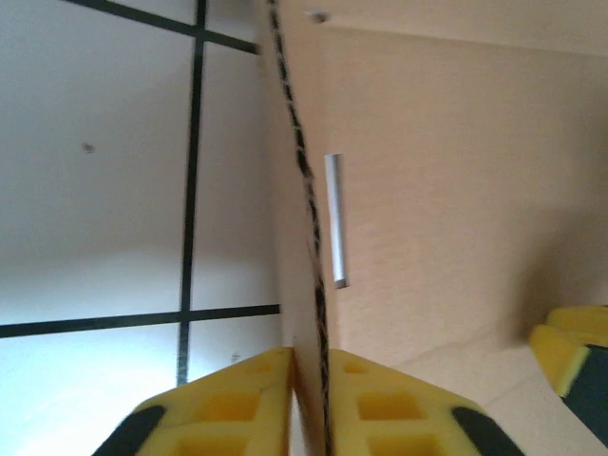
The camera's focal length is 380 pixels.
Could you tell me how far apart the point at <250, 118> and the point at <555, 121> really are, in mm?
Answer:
Estimated: 212 millimetres.
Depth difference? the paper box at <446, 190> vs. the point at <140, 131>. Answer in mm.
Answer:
By about 73 millimetres.
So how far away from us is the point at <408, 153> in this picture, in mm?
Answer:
About 181 millimetres from the camera.
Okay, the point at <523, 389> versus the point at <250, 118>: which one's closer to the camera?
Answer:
The point at <250, 118> is nearer the lens.
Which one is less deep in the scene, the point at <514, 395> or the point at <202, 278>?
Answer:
The point at <202, 278> sits closer.
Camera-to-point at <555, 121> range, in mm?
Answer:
242 millimetres, roughly.
